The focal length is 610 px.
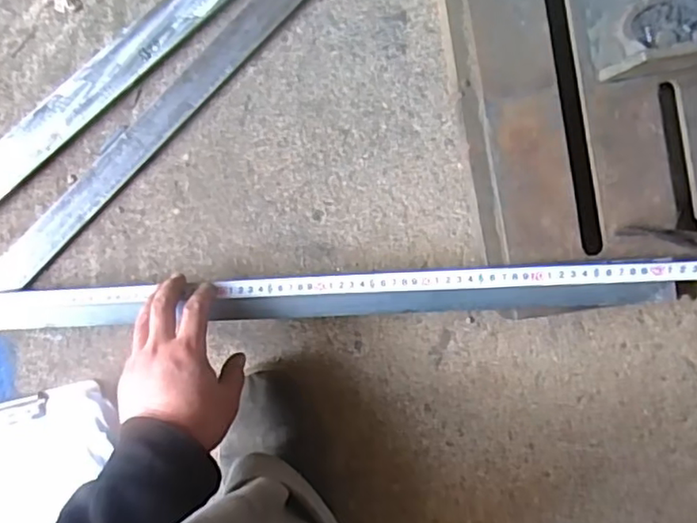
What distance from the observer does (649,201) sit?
22.78 inches

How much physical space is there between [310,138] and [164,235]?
0.19 m

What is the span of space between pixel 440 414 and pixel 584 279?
19.6 cm

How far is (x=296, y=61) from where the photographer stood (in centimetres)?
63.0

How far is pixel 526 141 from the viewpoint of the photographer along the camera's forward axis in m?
0.57

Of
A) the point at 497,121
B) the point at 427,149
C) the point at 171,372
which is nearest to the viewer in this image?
the point at 171,372

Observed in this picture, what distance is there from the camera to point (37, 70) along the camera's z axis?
2.037ft

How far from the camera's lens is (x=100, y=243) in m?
0.63

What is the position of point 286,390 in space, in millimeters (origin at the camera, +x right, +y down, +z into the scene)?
(-64, 129, 618)

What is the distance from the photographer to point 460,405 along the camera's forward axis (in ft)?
2.11

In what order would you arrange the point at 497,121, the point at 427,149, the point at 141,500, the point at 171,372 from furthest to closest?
the point at 427,149, the point at 497,121, the point at 171,372, the point at 141,500

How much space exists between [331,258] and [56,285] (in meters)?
0.30

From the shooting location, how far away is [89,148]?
24.63 inches

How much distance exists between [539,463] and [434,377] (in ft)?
0.44

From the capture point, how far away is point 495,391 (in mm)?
643

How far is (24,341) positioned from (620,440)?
0.62m

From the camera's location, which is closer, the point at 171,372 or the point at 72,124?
the point at 171,372

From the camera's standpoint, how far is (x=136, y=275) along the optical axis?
0.63 metres

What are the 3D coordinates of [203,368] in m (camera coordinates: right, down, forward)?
(-0.126, 0.092, 0.521)

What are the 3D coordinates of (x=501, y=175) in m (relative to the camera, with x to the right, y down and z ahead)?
(0.138, -0.080, 0.577)

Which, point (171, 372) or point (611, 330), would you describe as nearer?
point (171, 372)

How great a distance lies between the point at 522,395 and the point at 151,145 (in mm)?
458
